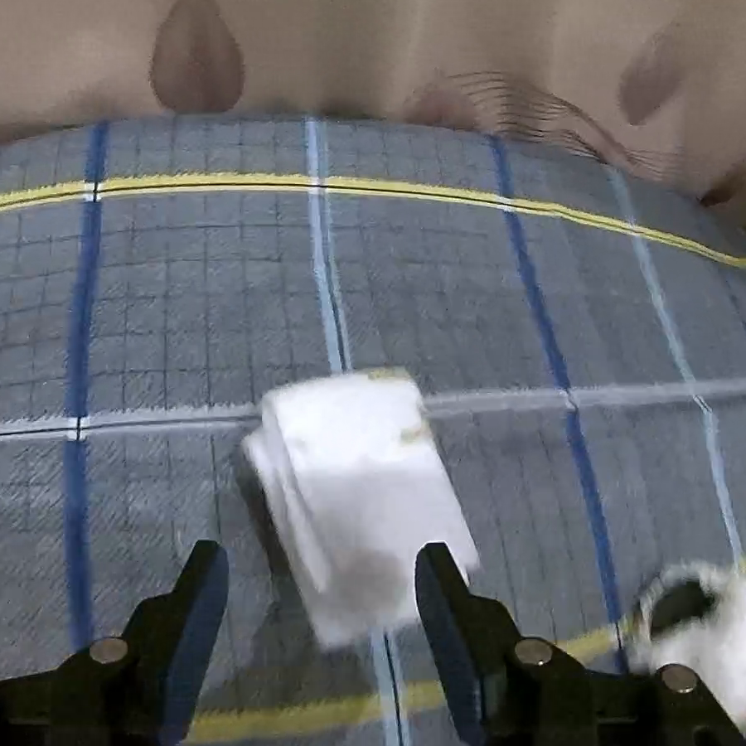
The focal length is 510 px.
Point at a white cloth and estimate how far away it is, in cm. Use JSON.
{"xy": [358, 489], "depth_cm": 15.9}
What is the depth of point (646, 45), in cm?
18.7
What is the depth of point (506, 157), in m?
0.253
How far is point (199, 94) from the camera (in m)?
0.206
